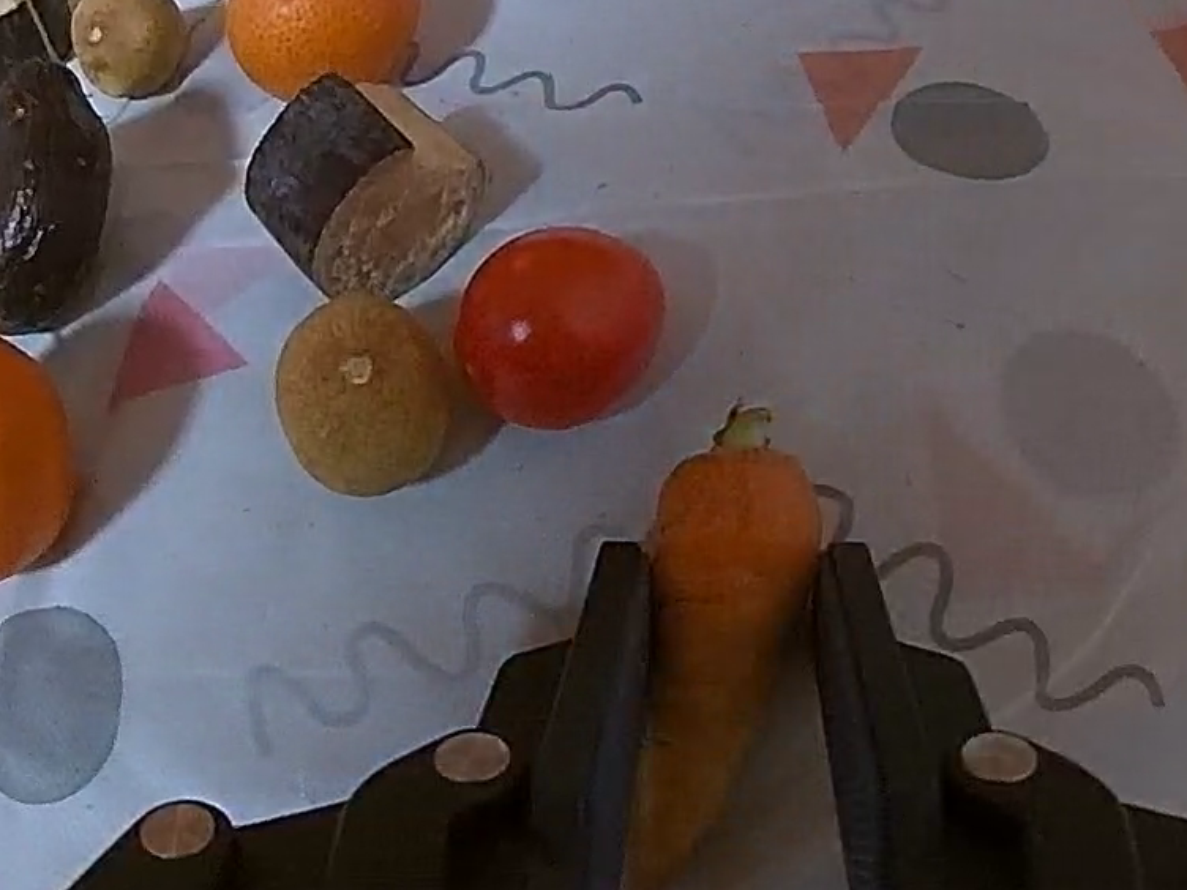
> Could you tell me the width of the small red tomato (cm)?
2.7 cm
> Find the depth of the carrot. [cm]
11.5 cm
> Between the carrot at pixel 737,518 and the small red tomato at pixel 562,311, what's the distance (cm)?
3.7 cm
